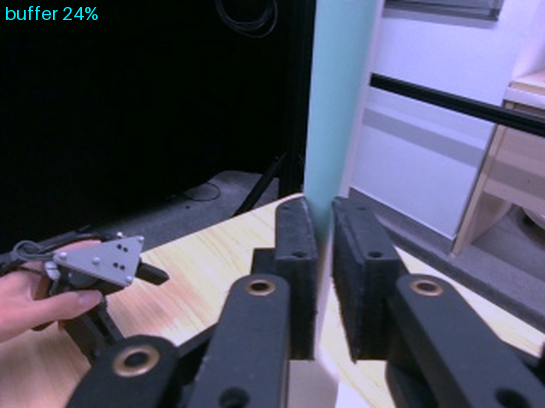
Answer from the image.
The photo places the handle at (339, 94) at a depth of 8 cm.
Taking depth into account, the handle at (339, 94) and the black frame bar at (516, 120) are 113 cm apart.
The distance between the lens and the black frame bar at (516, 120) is 98 cm.
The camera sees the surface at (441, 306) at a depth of 6 cm.
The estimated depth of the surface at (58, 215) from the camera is 150 cm.
